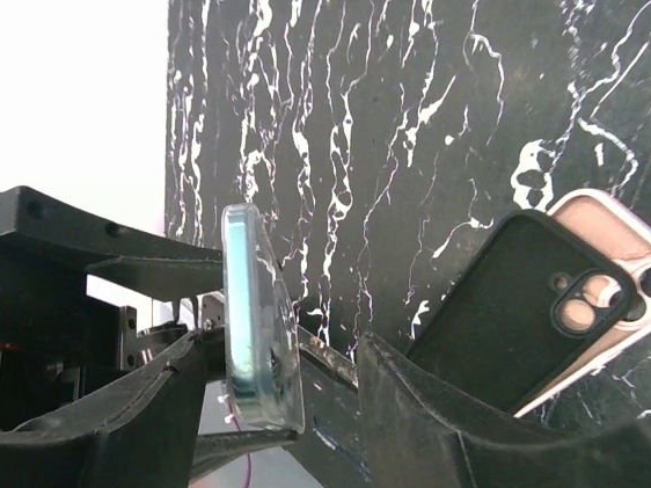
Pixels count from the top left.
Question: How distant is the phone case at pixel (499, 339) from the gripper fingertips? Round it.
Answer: 18 centimetres

